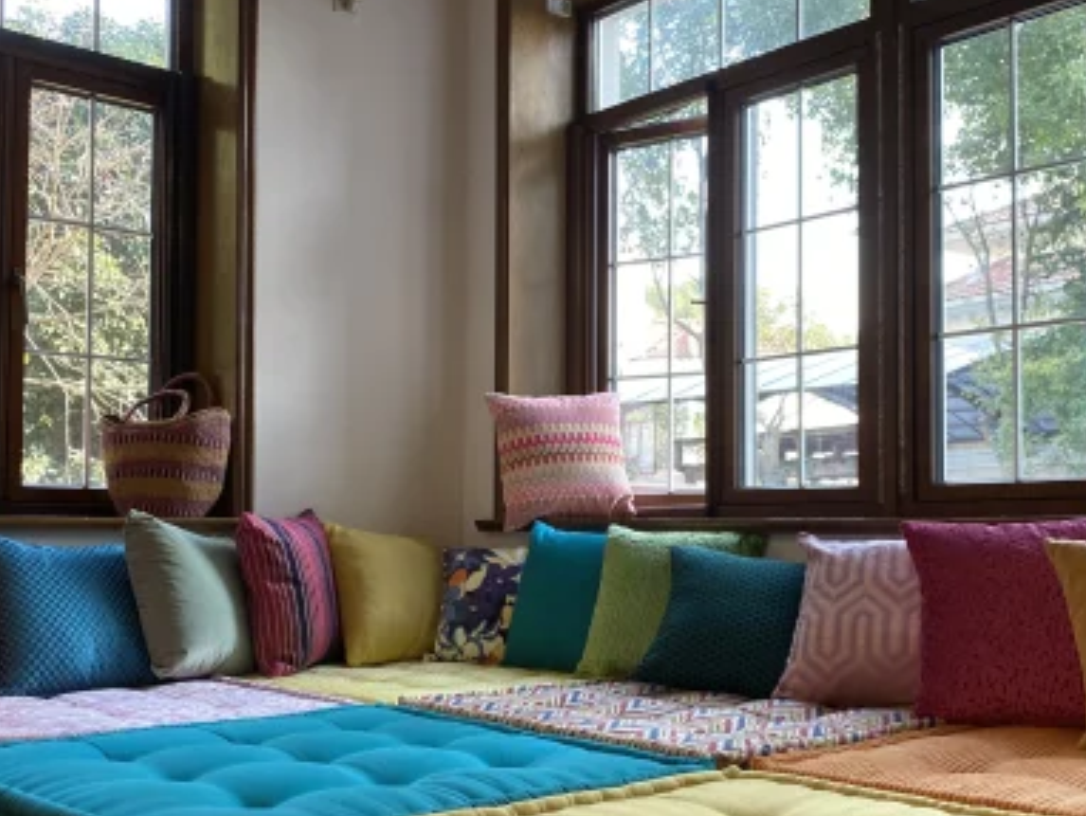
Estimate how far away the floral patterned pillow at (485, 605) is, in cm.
393.9
